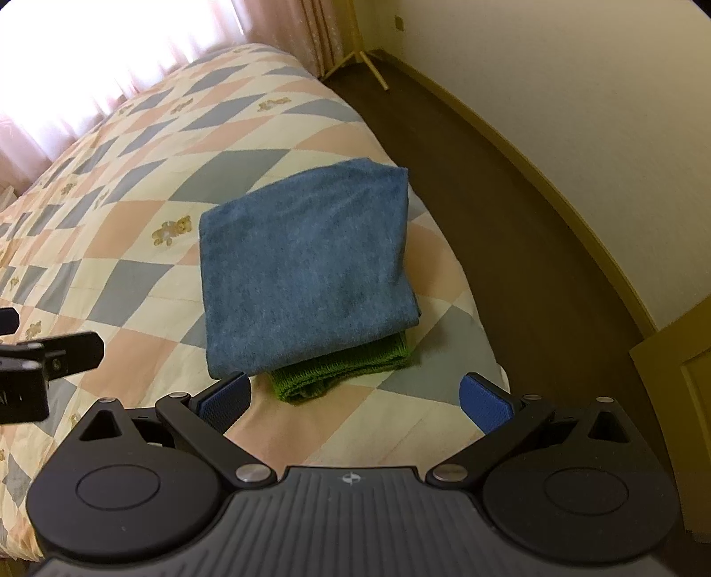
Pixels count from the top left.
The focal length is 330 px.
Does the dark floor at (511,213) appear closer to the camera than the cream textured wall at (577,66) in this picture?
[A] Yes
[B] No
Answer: B
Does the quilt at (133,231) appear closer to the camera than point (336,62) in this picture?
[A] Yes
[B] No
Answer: A
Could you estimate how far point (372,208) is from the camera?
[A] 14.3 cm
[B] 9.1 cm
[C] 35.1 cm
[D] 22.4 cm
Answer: C
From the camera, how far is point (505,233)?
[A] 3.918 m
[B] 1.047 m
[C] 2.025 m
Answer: B
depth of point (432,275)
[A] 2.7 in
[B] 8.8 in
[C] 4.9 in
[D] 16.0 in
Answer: D
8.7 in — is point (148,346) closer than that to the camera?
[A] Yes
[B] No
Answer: B
